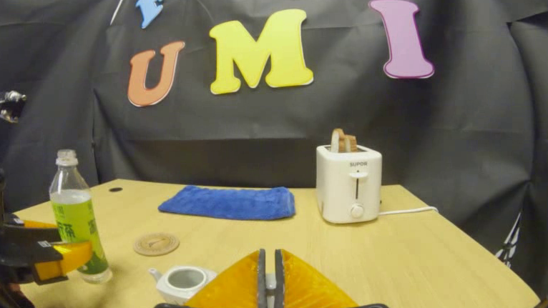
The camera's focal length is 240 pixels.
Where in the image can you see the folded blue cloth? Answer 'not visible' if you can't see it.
(230,203)

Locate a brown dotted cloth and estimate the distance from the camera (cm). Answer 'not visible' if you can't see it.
not visible

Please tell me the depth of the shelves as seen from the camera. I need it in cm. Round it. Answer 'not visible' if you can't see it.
not visible

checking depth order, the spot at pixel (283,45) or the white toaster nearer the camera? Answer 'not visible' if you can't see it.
the white toaster

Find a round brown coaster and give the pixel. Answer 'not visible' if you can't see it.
(157,244)

